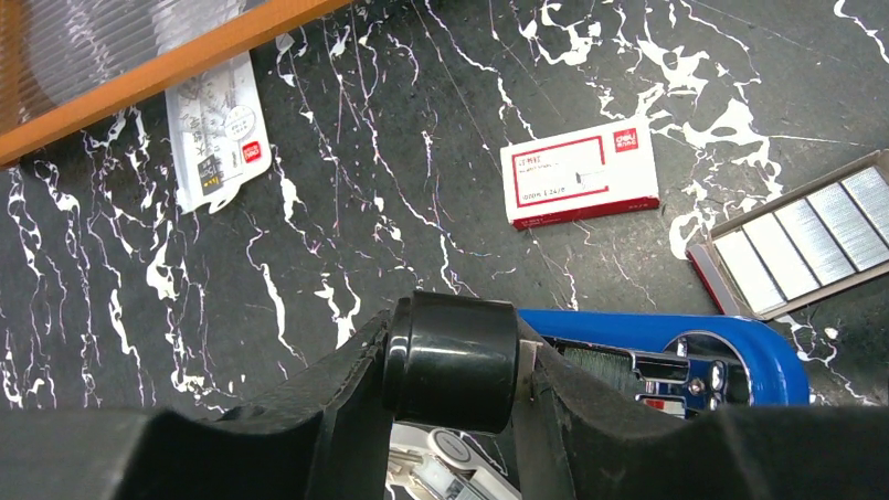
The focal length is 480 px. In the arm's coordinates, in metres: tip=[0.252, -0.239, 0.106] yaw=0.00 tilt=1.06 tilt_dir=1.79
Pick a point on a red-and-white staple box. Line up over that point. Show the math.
Red-and-white staple box: pixel (580, 171)
Where the gripper would land: (523, 329)
Offset right in the image ≈ 0.032 m
Offset up in the image ≈ 0.071 m
Image right, in the arm's axes = (cos(yaw), sin(yaw)) = (cos(0.00), sin(0.00)) = (1.000, 0.000)
Image up, in the arm's axes = (-sin(yaw), cos(yaw)) = (0.000, 1.000)
Move = offset right × image right + offset up × image up = 0.032 × (1.000, 0.000) + 0.071 × (0.000, 1.000) = (0.032, 0.071) m
New position = tip + move = (0.252, -0.239) + (0.032, 0.071) = (0.284, -0.168) m
Length of the move = √(0.032² + 0.071²) = 0.078 m
Already lined up (within 0.02 m)? 0.078 ≥ 0.02, so no
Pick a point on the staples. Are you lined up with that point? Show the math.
Staples: pixel (823, 227)
Where the gripper would land: (523, 329)
Offset right in the image ≈ 0.125 m
Offset up in the image ≈ 0.039 m
Image right, in the arm's axes = (cos(yaw), sin(yaw)) = (cos(0.00), sin(0.00)) = (1.000, 0.000)
Image up, in the arm's axes = (-sin(yaw), cos(yaw)) = (0.000, 1.000)
Move = offset right × image right + offset up × image up = 0.125 × (1.000, 0.000) + 0.039 × (0.000, 1.000) = (0.125, 0.039) m
New position = tip + move = (0.252, -0.239) + (0.125, 0.039) = (0.377, -0.200) m
Length of the move = √(0.125² + 0.039²) = 0.131 m
Lined up (within 0.02 m)? 0.131 ≥ 0.02, so no
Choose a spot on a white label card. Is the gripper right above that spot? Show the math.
White label card: pixel (215, 133)
Where the gripper would land: (523, 329)
Offset right in the image ≈ -0.215 m
Offset up in the image ≈ 0.135 m
Image right, in the arm's axes = (cos(yaw), sin(yaw)) = (cos(0.00), sin(0.00)) = (1.000, 0.000)
Image up, in the arm's axes = (-sin(yaw), cos(yaw)) = (0.000, 1.000)
Move = offset right × image right + offset up × image up = -0.215 × (1.000, 0.000) + 0.135 × (0.000, 1.000) = (-0.215, 0.135) m
New position = tip + move = (0.252, -0.239) + (-0.215, 0.135) = (0.037, -0.104) m
Length of the move = √((-0.215)² + 0.135²) = 0.254 m
Lined up (within 0.02 m)? 0.254 ≥ 0.02, so no
